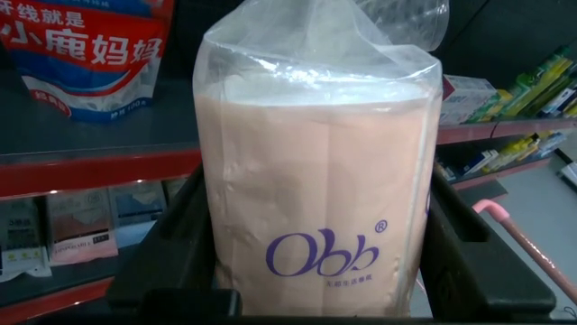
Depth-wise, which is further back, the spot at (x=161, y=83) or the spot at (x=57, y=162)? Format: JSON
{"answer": "spot at (x=161, y=83)"}
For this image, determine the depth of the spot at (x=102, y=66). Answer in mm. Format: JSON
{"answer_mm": 301}
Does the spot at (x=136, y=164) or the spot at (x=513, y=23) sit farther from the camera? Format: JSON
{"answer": "spot at (x=513, y=23)"}
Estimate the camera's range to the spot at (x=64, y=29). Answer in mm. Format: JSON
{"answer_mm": 270}
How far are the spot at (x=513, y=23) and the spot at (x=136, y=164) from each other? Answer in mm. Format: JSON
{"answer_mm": 1257}
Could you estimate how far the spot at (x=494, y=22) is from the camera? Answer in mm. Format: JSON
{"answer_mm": 976}
